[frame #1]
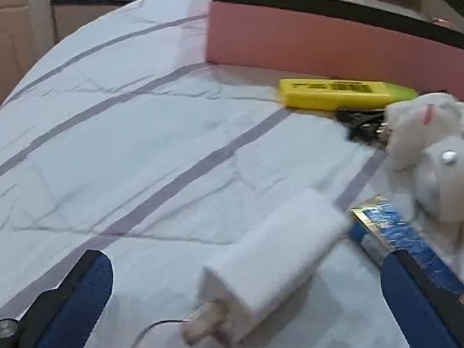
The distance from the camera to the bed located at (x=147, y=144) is 17.5 centimetres.
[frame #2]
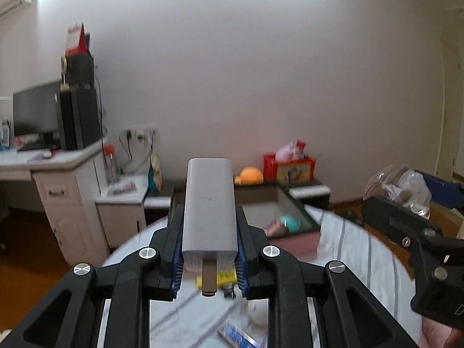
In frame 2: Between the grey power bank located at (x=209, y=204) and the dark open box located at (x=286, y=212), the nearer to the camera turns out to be the grey power bank.
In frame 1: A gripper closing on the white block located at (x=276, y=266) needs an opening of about 2.4 centimetres.
